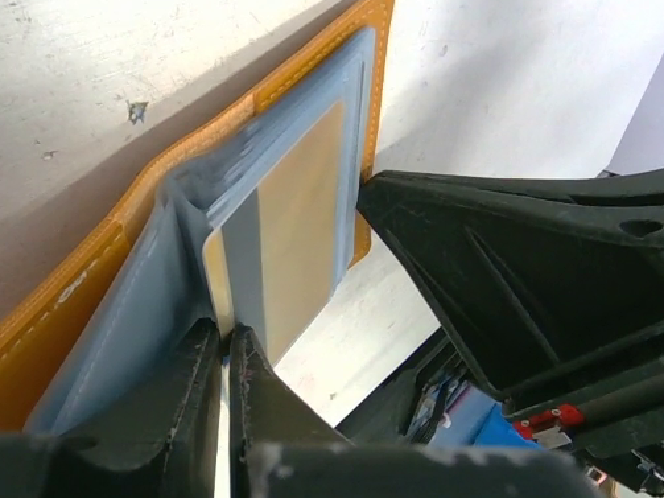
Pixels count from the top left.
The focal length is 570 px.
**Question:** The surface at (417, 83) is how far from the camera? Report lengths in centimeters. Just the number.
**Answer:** 20.6

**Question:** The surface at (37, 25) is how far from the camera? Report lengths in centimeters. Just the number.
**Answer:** 8.7

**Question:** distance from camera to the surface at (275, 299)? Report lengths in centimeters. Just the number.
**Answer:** 15.4

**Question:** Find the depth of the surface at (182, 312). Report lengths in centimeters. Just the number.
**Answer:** 11.8

